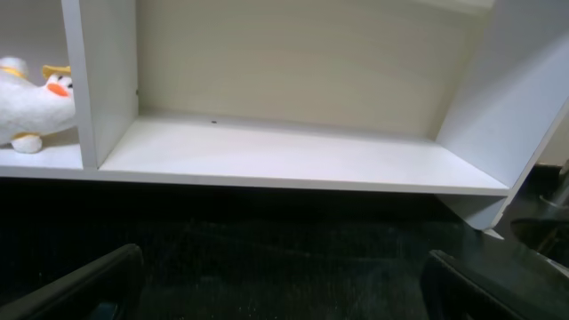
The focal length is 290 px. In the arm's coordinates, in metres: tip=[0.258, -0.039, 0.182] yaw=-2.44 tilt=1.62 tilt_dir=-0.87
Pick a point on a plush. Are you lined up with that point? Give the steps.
Plush: pixel (36, 107)
Going straight down, the gripper lands: below the image
Error right in the image ≈ -0.247 m
Error up in the image ≈ 0.203 m
Image right, in the arm's axes = (cos(yaw), sin(yaw)) = (cos(-2.44), sin(-2.44)) = (-0.764, -0.645)
Image up, in the arm's axes = (-sin(yaw), cos(yaw)) = (0.645, -0.764)
Move = error right · image right + error up · image up = -0.247 · (-0.764, -0.645) + 0.203 · (0.645, -0.764) = (0.320, 0.004) m
Target = tip + move = (0.258, -0.039) + (0.320, 0.004) = (0.578, -0.035) m
Length of the move = √(0.320² + 0.004²) = 0.320 m
Lined up (within 0.02 m)? 0.320 ≥ 0.02, so no
